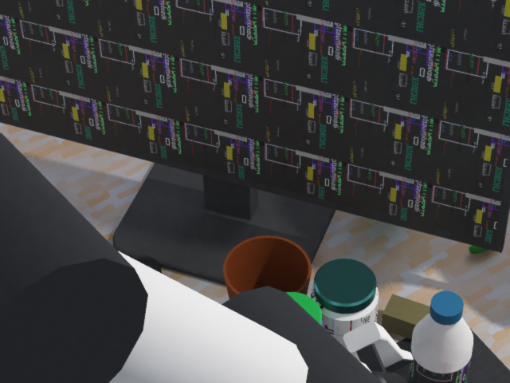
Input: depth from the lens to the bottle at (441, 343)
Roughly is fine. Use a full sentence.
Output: Seen from the camera, the bottle at (441, 343) lies at a depth of 133 cm.
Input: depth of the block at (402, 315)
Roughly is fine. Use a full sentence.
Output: Seen from the camera, the block at (402, 315) lies at a depth of 149 cm.
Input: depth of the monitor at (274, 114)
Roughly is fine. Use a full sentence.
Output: Seen from the camera, the monitor at (274, 114) lies at a depth of 147 cm.
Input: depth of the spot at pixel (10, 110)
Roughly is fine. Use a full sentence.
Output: Seen from the camera, the spot at pixel (10, 110) lies at a depth of 161 cm.
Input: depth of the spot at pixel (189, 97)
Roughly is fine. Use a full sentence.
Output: Seen from the camera, the spot at pixel (189, 97) lies at a depth of 149 cm.
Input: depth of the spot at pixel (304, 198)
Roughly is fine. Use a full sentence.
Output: Seen from the camera, the spot at pixel (304, 198) lies at a depth of 154 cm.
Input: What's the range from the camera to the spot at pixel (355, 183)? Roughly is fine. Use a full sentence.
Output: The range from the camera to the spot at pixel (355, 183) is 149 cm.
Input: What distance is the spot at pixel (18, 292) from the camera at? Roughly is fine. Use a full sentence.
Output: The camera sees the spot at pixel (18, 292) at a depth of 61 cm.
